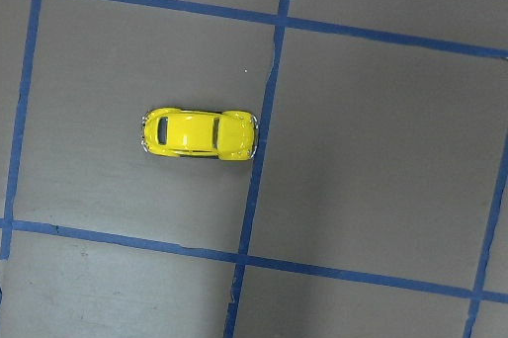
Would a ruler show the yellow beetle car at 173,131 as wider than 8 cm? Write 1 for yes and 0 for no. 0
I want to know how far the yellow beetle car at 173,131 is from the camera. 43 cm
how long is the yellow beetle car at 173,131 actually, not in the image 11 cm
